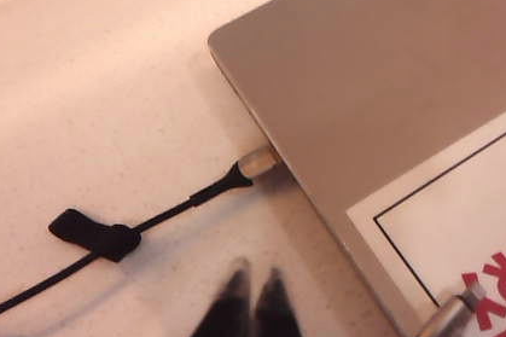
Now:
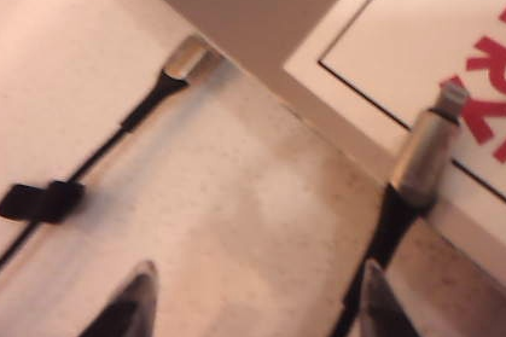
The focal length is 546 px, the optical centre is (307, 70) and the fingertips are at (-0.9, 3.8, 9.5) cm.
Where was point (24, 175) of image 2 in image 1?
[78, 203]
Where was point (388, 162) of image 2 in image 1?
[413, 319]
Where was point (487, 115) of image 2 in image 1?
[490, 311]
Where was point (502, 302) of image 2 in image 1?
out of view
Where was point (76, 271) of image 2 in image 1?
[111, 304]
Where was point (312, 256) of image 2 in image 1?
out of view
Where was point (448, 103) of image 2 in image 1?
[473, 297]
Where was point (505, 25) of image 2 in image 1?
out of view
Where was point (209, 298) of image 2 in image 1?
out of view
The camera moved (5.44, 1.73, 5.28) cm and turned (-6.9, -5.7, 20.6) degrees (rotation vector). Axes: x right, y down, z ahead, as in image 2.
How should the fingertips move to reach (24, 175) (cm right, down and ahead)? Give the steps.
In image 1: (78, 203)
Lens distortion: small
Corrected for the turn = (78, 203) rotated by (6.9, 5.7, -20.6) degrees = (190, 191)
Disparity in x = 190 - 24 = 166 px
Pixels from centre = 190 - 307 = -117 px
Depth = (focal length * move right - pixels from centre * move ahead) / disparity = (546 * 5.44 - (-117) * 5.28) / 166 = (2970.24 - (-617.76)) / 166 = 3588 / 166 = 21.6 cm
Right of the camera = (x - centre x) * depth / focal length = (24 - 307) * 21.6 / 546 = -11.2 cm
Down from the camera = (y - centre y) * depth / focal length = (175 - 70) * 21.6 / 546 = 4.2 cm
Offset = (right, down, depth) - fingertips = (-11.2, 4.2, 21.6) - (-0.9, 3.8, 9.5) = (-10.3, 0.4, 12.1) cm
If I closed now, would that point be between the fingertips? no
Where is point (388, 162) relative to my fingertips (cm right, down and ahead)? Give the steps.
In image 1: (413, 319)
Lens distortion: small
Corrected for the turn = (413, 319) rotated by (6.9, 5.7, -20.6) degrees = (533, 190)
Disparity in x = 533 - 388 = 145 px
Pixels from centre = 533 - 307 = 226 px
Depth = (focal length * move right - pixels from centre * move ahead) / disparity = (546 * 5.44 - 226 * 5.28) / 145 = (2970.24 - 1193.28) / 145 = 1776.96 / 145 = 12.3 cm
Right of the camera = (x - centre x) * depth / focal length = (388 - 307) * 12.3 / 546 = 1.8 cm
Down from the camera = (y - centre y) * depth / focal length = (162 - 70) * 12.3 / 546 = 2.1 cm
Offset = (right, down, depth) - fingertips = (1.8, 2.1, 12.3) - (-0.9, 3.8, 9.5) = (2.7, -1.7, 2.8) cm
If I closed now, would that point be between the fingertips? no
